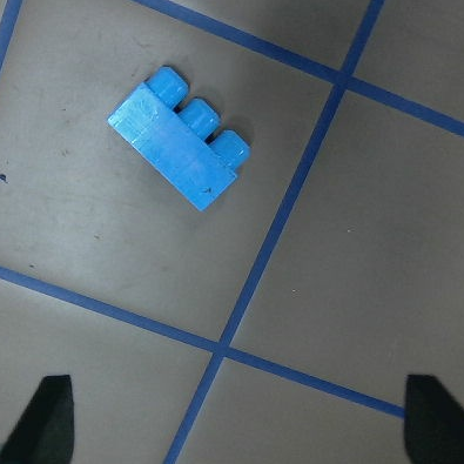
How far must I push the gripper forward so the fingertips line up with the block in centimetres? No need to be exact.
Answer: Approx. 23 cm
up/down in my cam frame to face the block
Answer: Up
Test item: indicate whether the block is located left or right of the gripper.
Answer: Left
